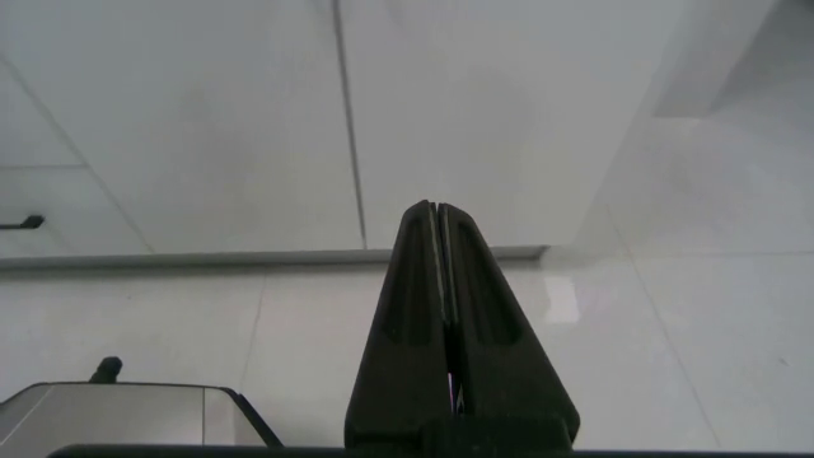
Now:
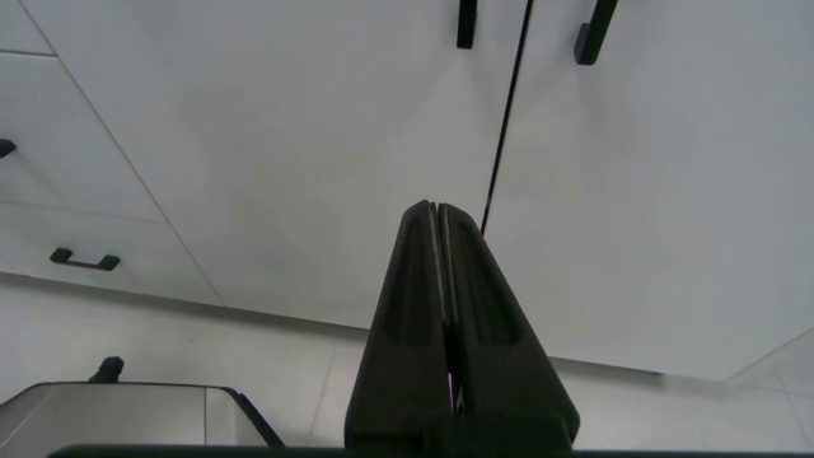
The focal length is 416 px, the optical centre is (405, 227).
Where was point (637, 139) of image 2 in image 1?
[433, 28]
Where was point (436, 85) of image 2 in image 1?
out of view
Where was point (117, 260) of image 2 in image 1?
[41, 219]
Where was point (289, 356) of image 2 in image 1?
[221, 297]
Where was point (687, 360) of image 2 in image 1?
[545, 236]
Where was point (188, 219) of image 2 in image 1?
[104, 158]
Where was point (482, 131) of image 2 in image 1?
[323, 35]
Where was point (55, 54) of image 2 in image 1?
out of view
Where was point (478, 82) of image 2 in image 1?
out of view
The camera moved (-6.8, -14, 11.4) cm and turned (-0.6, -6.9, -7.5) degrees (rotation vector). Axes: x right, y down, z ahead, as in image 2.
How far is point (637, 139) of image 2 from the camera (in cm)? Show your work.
Same point in image 1: (433, 28)
Lens distortion: small
Without the rotation = (433, 28) rotated by (0.6, 6.9, 7.5) degrees = (511, 28)
Parallax in x = 511 - 637 = -126 px
Pixels from centre = 511 - 405 = 106 px
Depth = (focal length * move right - pixels from centre * move ahead) / parallax = (416 * (-6.8) - 106 * 11.4) / (-126) = (-2828.8 - 1208.4) / (-126) = -4037.2 / (-126) = 32.0 cm
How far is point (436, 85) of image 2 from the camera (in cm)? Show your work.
Same point in image 1: out of view, so can't triangulate
Depth by eye ≈ 30.5 cm
